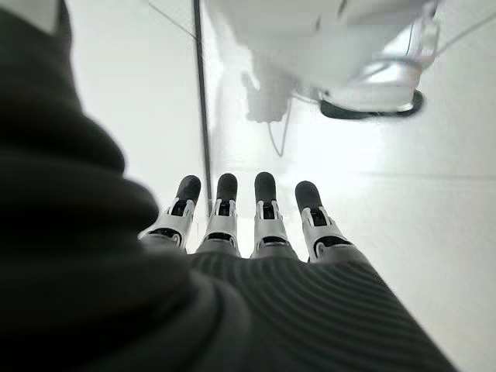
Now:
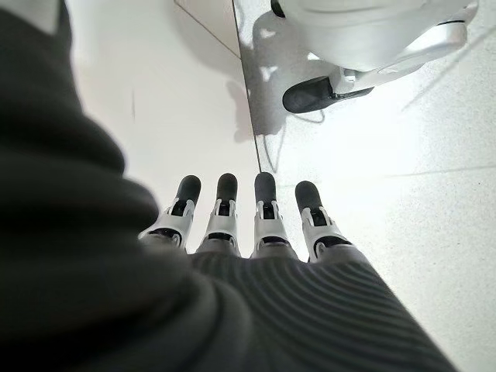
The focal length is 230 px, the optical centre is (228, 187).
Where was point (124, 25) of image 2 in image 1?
out of view
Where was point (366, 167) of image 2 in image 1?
[298, 159]
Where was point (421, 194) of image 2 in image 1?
[339, 190]
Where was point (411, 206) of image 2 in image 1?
[329, 199]
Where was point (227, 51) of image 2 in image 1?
[177, 30]
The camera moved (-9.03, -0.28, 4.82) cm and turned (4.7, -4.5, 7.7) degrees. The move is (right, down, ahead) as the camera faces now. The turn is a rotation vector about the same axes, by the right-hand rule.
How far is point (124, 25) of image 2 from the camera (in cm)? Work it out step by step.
Same point in image 1: out of view, so can't triangulate
Depth ≈ 19.0 cm
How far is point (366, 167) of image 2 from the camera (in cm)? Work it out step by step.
Same point in image 1: (298, 159)
Lens distortion: small
Without the rotation = (298, 159) rotated by (-4.7, 4.5, -7.7) degrees = (314, 167)
Shift in x = 314 - 366 = -52 px
Pixels from centre = 314 - 228 = 86 px
Depth = (focal length × move right - pixels from centre × move ahead) / shift = (230 × (-9.03) - 86 × 4.82) / (-52) = (-2076.9 - 414.52) / (-52) = -2491.42 / (-52) = 47.9 cm
